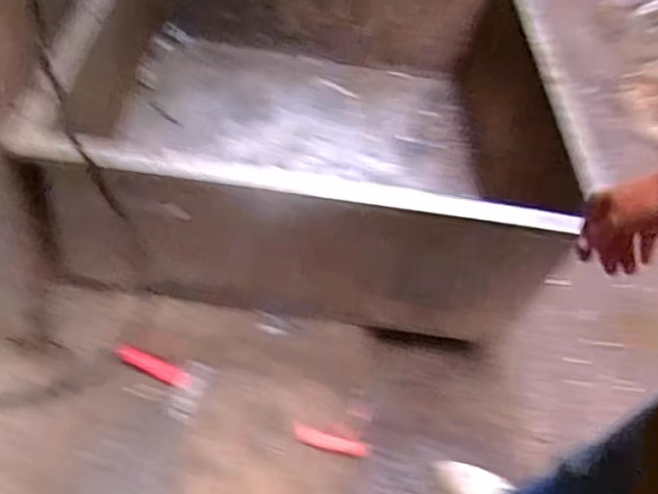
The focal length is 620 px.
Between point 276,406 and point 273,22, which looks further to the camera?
point 273,22

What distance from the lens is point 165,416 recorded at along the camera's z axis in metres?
1.19

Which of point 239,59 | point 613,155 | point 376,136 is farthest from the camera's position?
point 613,155

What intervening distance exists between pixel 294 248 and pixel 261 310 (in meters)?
0.21

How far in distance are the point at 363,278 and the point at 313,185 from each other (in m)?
0.28

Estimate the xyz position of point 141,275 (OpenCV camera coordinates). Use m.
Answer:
(-0.362, 0.053, 1.186)

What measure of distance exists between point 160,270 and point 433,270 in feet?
1.67

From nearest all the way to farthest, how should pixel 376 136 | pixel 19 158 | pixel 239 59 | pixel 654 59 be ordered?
pixel 19 158, pixel 376 136, pixel 239 59, pixel 654 59

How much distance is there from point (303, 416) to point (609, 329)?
78.1 cm

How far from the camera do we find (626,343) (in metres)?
1.53

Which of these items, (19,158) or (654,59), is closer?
(19,158)

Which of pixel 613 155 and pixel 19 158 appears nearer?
pixel 19 158

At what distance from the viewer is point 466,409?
4.352 feet

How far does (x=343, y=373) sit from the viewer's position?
1279 millimetres

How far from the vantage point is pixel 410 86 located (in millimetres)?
1844

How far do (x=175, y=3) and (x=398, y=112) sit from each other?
70.7 centimetres

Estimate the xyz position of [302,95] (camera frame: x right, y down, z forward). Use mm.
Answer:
(-77, -430, 1726)

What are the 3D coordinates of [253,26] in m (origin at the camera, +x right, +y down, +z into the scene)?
(-0.226, -0.651, 1.768)

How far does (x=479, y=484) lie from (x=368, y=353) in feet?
1.00

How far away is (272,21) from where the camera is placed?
1.76 metres

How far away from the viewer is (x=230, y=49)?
1.81 m

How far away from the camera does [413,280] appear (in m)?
1.17

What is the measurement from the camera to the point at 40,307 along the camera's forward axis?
1.12 m
